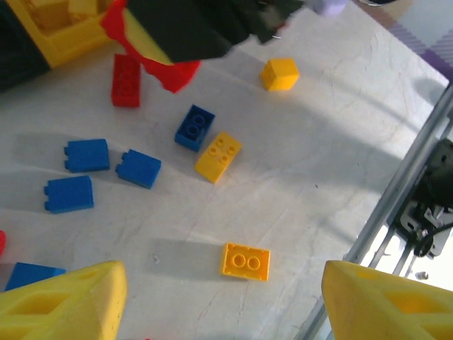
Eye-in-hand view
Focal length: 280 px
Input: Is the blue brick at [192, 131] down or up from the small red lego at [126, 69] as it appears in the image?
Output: down
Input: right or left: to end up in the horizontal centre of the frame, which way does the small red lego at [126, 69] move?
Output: right
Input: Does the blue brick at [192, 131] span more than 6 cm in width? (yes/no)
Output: no
